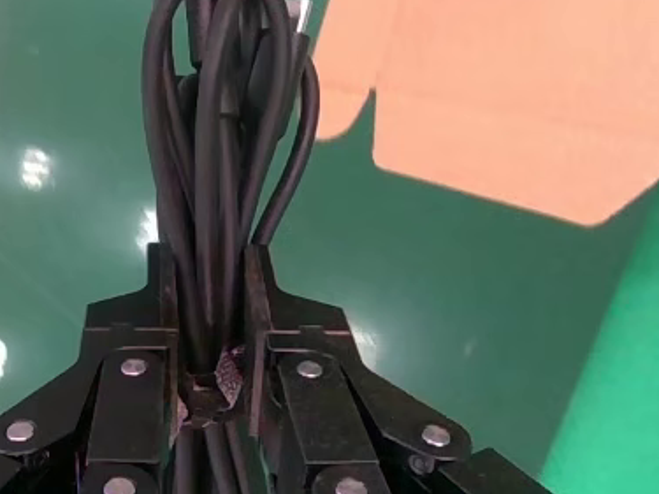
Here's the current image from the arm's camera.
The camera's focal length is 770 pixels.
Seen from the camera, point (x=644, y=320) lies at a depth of 16.5 inches.
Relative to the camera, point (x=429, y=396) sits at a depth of 19.4 inches.
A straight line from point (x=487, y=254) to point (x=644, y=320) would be 3.5 inches long.
